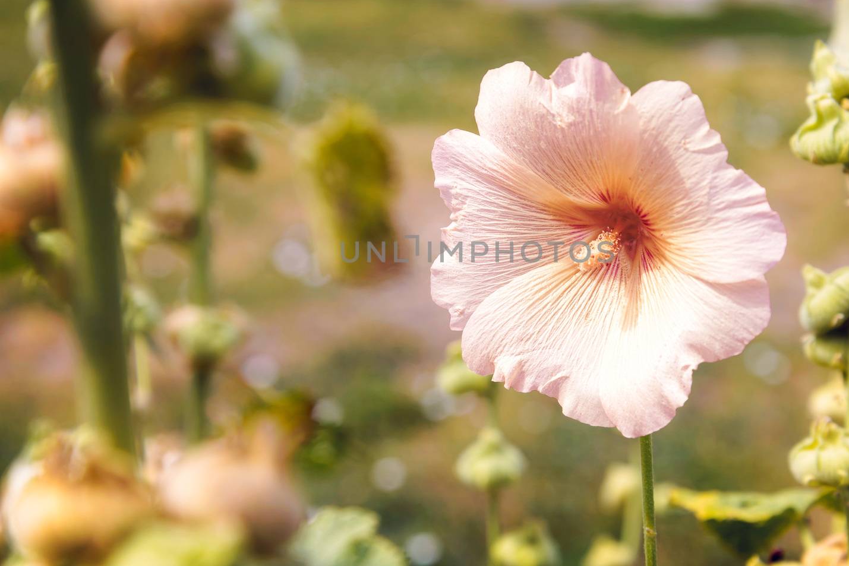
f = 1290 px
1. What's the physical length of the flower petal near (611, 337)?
The length of the flower petal near (611, 337) is about 0.076 m.
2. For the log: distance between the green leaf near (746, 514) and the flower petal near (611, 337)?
The vector from the green leaf near (746, 514) to the flower petal near (611, 337) has a length of 0.095 m.
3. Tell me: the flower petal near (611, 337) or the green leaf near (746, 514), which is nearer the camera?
Comparing the flower petal near (611, 337) with the green leaf near (746, 514), the nearer to the camera is the flower petal.
